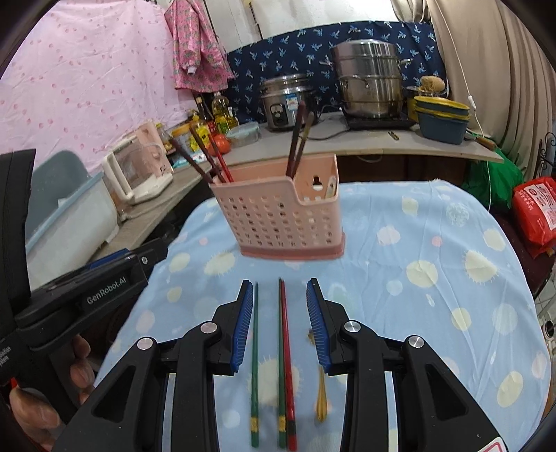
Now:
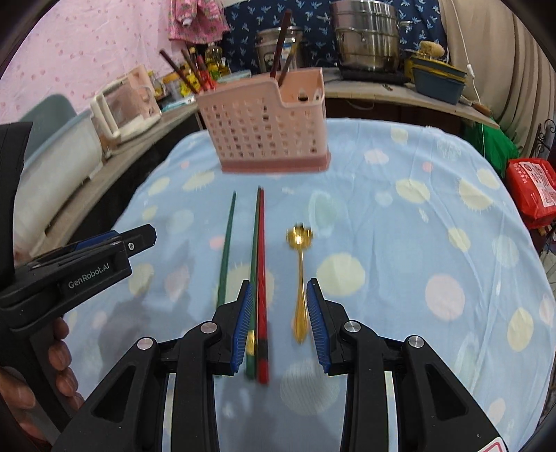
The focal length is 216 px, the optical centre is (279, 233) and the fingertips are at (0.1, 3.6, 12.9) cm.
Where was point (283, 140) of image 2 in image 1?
[300, 233]
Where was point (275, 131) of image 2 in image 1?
[292, 225]
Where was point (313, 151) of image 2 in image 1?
[329, 242]
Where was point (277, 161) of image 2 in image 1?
[295, 250]
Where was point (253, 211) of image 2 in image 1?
[275, 305]
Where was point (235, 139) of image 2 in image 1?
[254, 229]
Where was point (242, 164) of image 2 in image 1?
[261, 250]
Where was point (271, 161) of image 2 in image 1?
[289, 250]
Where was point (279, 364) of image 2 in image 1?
[305, 438]
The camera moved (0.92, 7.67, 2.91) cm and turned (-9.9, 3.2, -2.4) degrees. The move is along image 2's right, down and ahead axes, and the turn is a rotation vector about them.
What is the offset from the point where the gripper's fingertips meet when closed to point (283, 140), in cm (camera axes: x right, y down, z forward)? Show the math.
Same point in image 1: (300, 233)
Lens distortion: too large to triangulate
Estimated depth ≈ 28.3 cm
Right of the camera ≈ 0.6 cm
Down from the camera ≈ -13.1 cm
From the fingertips = (right, down, depth) - fingertips = (0.6, -13.1, 28.3) - (0.1, 3.6, 12.9) = (0.5, -16.7, 15.4) cm
Is that point where the fingertips would close? no
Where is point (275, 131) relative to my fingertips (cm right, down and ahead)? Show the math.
Same point in image 1: (292, 225)
Lens distortion: too large to triangulate
Estimated depth ≈ 27.4 cm
Right of the camera ≈ -0.5 cm
Down from the camera ≈ -14.1 cm
From the fingertips = (right, down, depth) - fingertips = (-0.5, -14.1, 27.4) - (0.1, 3.6, 12.9) = (-0.6, -17.7, 14.5) cm
Is that point where the fingertips would close? no
